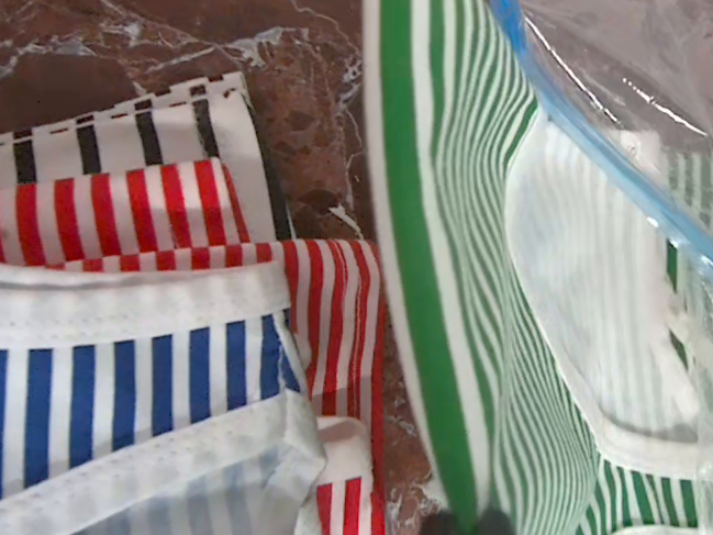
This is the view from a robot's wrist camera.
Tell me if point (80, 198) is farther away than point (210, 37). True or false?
False

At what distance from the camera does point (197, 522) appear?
21 centimeters

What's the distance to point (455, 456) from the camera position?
9 centimeters

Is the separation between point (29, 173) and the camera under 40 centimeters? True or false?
True

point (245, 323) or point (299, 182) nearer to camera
Point (245, 323)

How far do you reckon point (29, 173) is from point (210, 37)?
7 centimeters

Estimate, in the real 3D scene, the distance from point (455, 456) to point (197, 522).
13 centimeters

